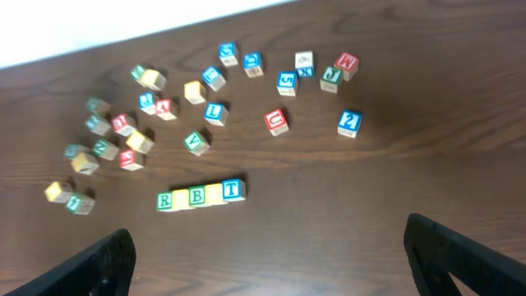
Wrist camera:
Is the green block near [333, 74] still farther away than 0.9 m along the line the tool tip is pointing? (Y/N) N
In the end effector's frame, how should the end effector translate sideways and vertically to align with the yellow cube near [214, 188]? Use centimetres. left by 7.6 cm and down by 17.1 cm
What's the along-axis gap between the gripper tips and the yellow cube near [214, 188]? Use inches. about 11.6 in
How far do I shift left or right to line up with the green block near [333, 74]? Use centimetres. right by 11.8 cm
